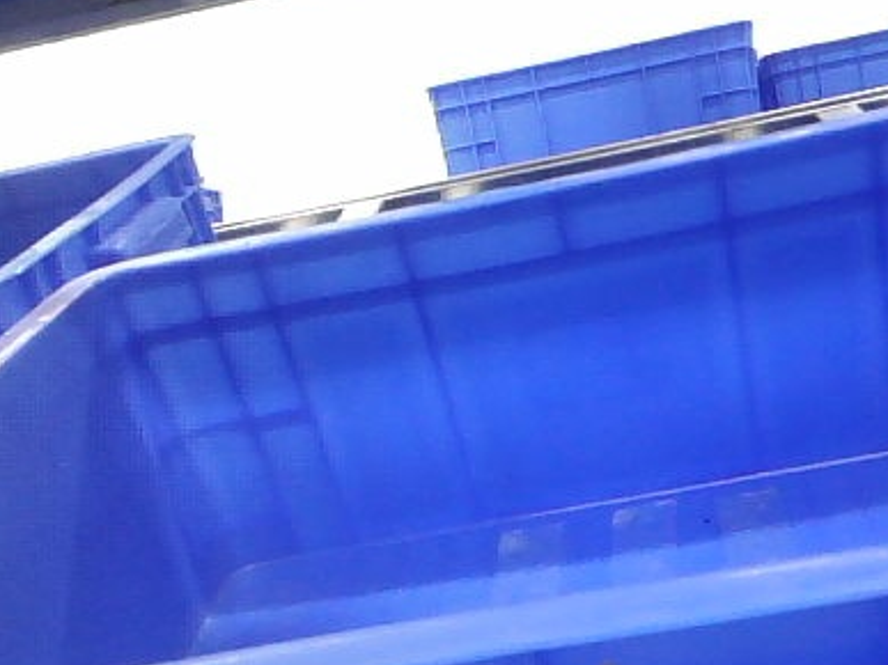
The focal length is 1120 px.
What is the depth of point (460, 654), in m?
0.199
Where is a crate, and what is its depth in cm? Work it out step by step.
Position in the image: (694, 76)
Endpoints: (440, 132), (756, 65)
Apparent size = √((756 - 440)² + (132 - 65)²) = 323 px
Real size ≈ 38.3 cm
Distance from the camera = focal length · real size / apparent size = 1120 · 38.3 / 323 = 132.8 cm
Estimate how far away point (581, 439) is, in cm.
51.4
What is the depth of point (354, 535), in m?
0.537
